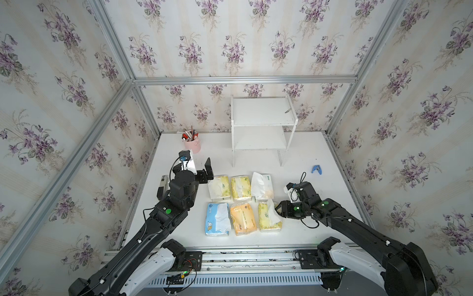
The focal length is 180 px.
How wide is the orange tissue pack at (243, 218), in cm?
10.5
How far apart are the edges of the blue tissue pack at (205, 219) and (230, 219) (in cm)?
11.4
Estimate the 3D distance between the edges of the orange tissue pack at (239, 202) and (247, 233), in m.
0.141
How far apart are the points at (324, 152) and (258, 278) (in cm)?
80.6
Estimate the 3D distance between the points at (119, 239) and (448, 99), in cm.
139.1
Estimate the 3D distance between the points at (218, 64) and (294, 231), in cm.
89.7
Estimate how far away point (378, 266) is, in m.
0.490
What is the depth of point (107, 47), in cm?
78.5
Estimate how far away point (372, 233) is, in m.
0.479
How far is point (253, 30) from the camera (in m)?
0.819
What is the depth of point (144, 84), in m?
0.987
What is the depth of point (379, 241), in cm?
45.6
